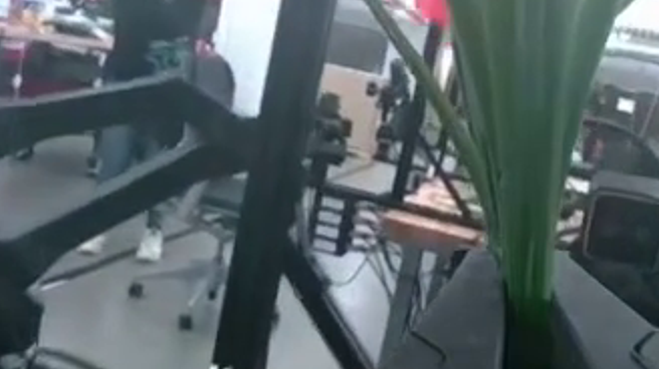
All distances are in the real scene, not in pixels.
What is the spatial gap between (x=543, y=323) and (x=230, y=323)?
50.4 centimetres

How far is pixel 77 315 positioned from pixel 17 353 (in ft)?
7.432

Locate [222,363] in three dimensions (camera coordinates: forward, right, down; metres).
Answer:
(0.573, -0.086, 0.150)

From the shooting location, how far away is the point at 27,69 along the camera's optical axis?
390.3 cm

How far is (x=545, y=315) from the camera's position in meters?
0.083

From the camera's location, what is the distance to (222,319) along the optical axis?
569 millimetres

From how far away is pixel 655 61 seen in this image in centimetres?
353.9

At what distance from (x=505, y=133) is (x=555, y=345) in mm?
30

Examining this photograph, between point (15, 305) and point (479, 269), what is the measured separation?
637 millimetres

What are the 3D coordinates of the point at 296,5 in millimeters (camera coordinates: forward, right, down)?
(518, -24, -140)

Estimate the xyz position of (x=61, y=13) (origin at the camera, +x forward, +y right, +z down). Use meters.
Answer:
(3.928, -1.456, -0.959)

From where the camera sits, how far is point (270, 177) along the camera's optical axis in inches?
21.31

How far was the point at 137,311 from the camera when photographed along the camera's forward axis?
290.9 cm

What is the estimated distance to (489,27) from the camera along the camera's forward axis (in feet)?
0.283

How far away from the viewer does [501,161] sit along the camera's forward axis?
9.0cm

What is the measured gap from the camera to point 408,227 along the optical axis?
5.755ft
